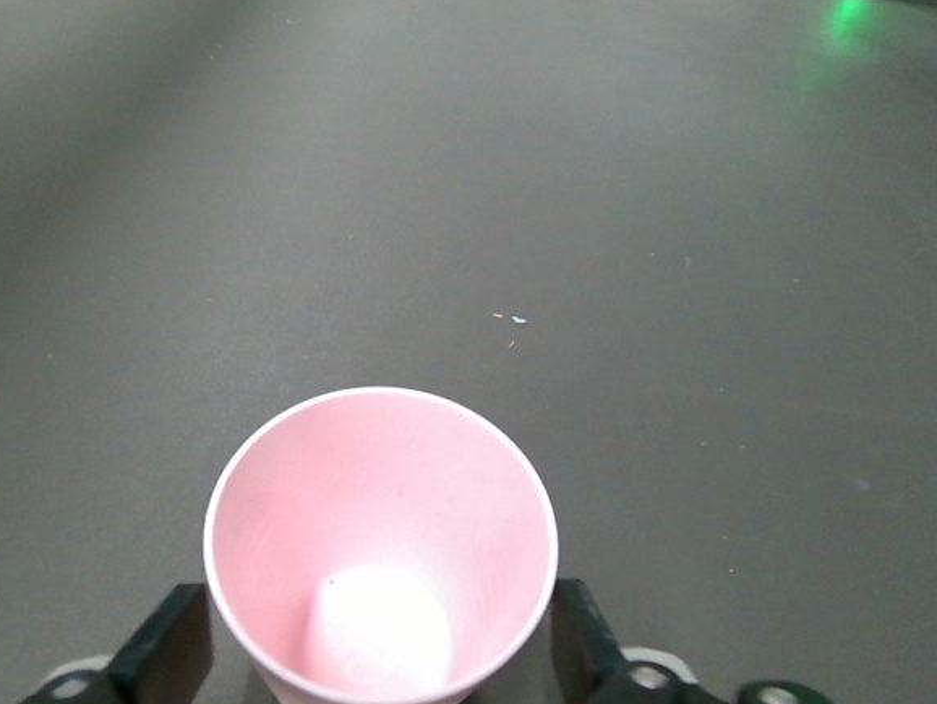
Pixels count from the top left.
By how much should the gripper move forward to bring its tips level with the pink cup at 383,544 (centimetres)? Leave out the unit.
2.8
